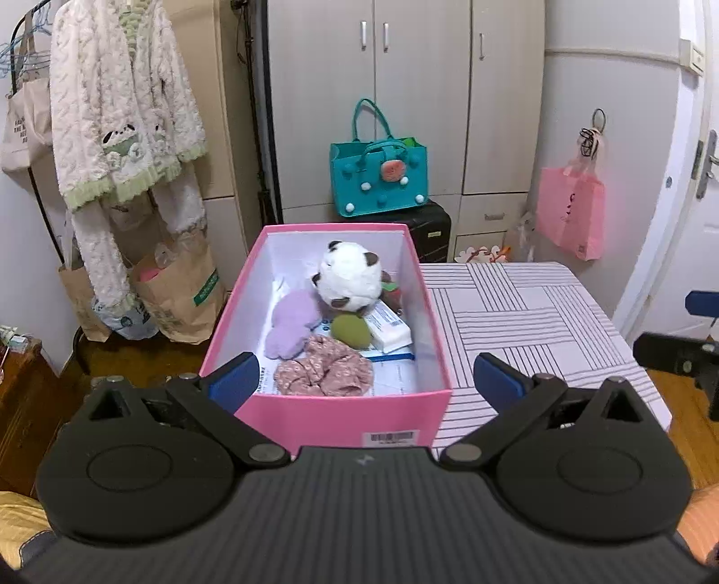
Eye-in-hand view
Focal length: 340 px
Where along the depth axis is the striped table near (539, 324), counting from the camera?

457 millimeters

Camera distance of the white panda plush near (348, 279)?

366 millimeters

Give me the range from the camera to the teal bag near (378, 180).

989 millimeters

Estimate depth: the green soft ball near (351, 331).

392 millimeters

